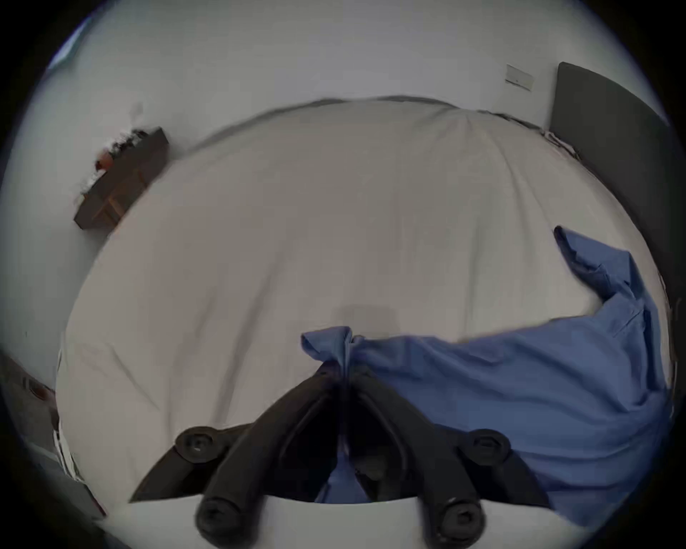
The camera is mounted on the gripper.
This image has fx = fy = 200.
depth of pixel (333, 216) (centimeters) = 21.7
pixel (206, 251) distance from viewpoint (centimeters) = 21.7
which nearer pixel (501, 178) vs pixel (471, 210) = pixel (471, 210)
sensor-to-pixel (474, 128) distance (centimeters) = 43.2
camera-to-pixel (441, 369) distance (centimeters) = 11.8
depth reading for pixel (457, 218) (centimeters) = 19.6
